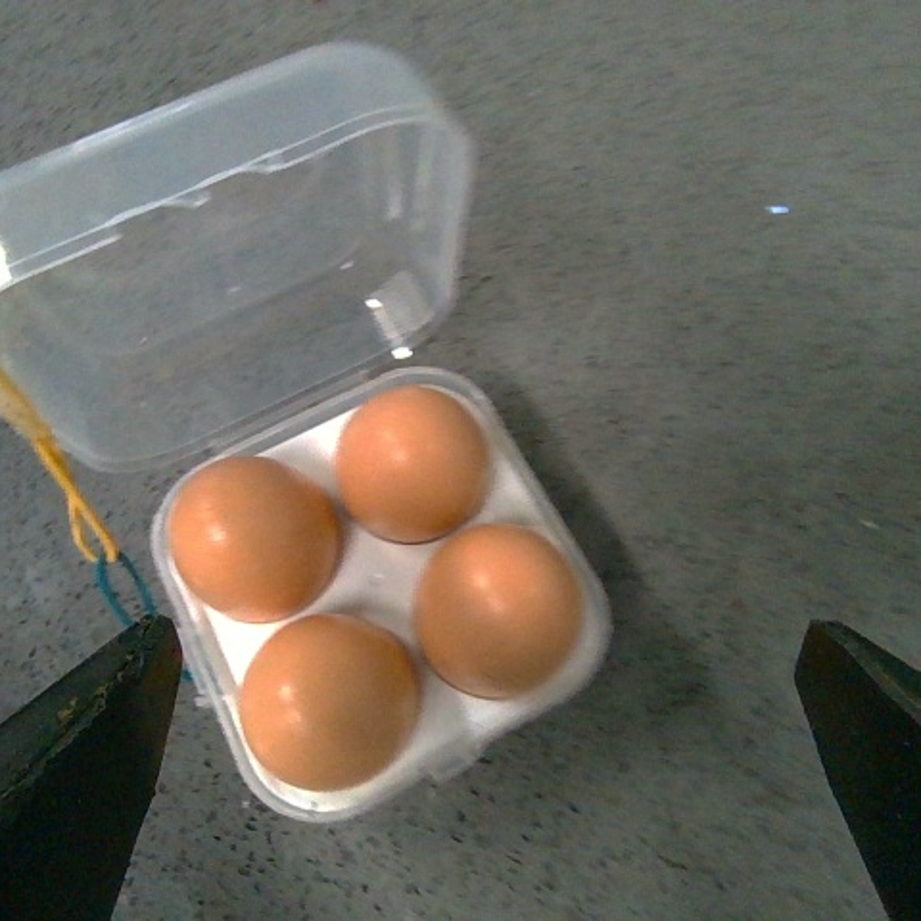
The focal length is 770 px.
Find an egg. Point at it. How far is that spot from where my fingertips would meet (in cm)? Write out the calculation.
Where the fingertips would meet: pixel (473, 641), depth ≈ 10.0 cm
Egg: pixel (256, 536), depth ≈ 18.0 cm
Ahead = object depth − fingertip depth = 18.0 − 10.0 = 8.0 cm
Right of the fingertips ≈ -4.5 cm
Down from the fingertips ≈ -0.7 cm
Distance = √(ahead² + right² + down²) = √(8.0² + (-4.5)² + (-0.7)²) = 9.2 cm
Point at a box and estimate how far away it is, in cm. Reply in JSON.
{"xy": [223, 346], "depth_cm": 20.7}
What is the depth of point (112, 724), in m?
0.083
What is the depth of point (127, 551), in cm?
23.2
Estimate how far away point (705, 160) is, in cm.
28.1
